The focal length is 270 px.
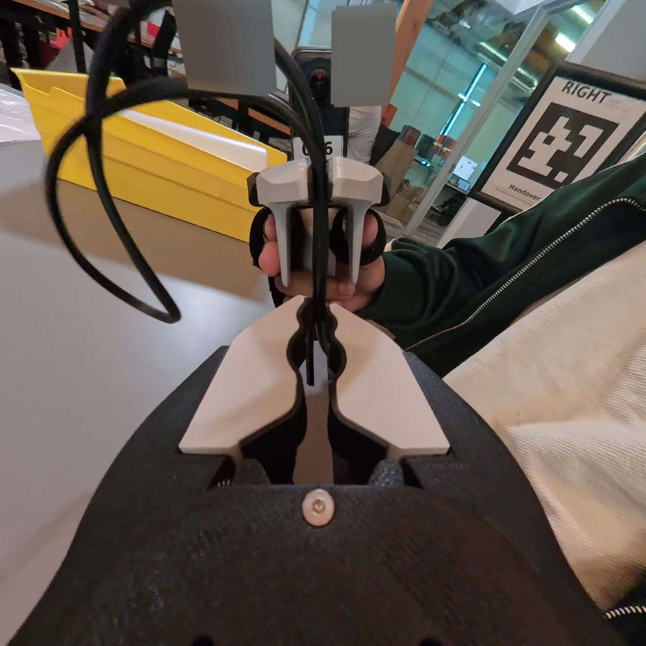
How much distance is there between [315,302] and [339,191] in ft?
0.161

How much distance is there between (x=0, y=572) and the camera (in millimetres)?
115

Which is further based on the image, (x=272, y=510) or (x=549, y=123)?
(x=549, y=123)

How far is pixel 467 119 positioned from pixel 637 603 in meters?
6.426

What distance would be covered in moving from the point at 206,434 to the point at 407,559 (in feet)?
0.163

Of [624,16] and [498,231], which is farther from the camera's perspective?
[624,16]

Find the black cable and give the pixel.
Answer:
(73, 223)

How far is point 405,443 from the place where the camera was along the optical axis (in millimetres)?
65

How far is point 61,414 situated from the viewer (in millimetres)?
165

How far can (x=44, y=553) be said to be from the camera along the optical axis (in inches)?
4.87

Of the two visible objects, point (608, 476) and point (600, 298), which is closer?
point (608, 476)

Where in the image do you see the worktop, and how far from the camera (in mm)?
(87, 350), 199 mm

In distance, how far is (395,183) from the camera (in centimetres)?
411.9

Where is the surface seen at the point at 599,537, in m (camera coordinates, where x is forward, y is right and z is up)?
(0.180, 0.183, -0.142)

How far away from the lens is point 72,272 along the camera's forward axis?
0.245 m

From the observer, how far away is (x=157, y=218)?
1.201ft

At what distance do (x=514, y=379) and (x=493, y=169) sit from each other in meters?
0.745

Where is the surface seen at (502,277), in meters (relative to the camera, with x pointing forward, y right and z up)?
(0.294, 0.194, 0.049)

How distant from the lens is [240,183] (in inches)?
13.82
